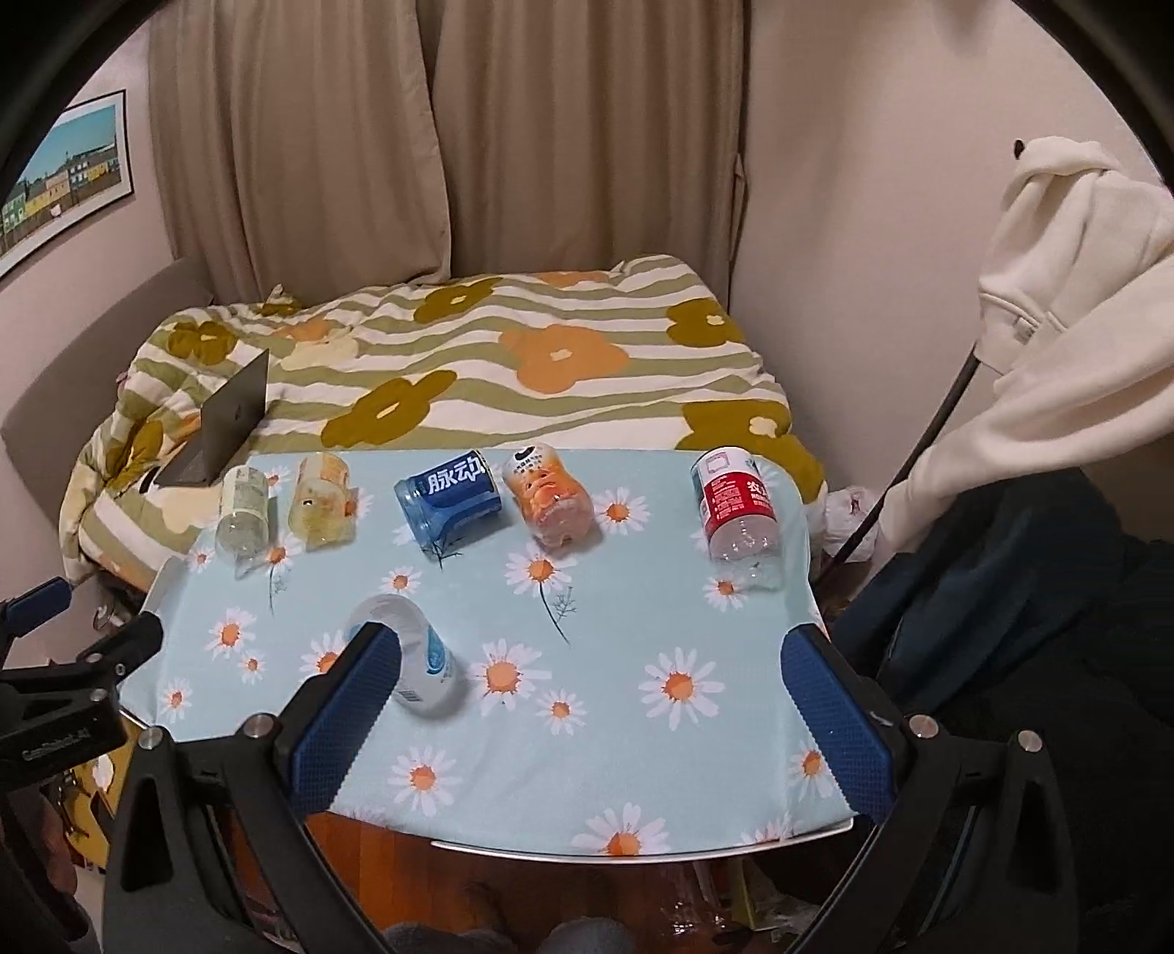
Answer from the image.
A curtain drawn across the picture starting from the left side would cover which first, the blue bottle at (450, 494) or the laptop?
the laptop

Suppose the image is rotated so its left edge becomes the top edge. Would the laptop be above or below the blue bottle at (450, 494)?
above

